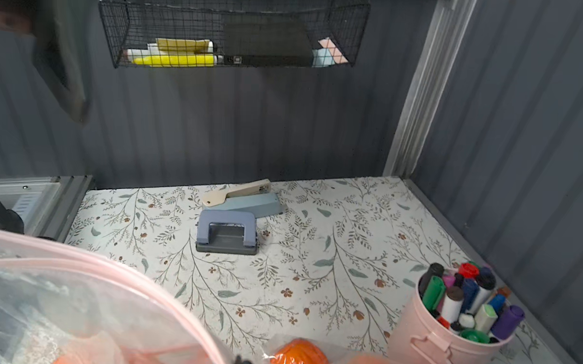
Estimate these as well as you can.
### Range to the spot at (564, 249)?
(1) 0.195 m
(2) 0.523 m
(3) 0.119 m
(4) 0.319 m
2

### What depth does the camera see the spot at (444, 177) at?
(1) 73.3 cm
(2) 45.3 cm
1

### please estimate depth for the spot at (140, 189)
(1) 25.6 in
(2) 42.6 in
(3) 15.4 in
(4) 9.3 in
1

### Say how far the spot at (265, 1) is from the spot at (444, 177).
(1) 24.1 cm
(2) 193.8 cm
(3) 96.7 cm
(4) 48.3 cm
4

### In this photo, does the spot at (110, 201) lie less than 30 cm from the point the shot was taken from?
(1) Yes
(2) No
2

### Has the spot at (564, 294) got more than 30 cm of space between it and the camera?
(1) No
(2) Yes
2

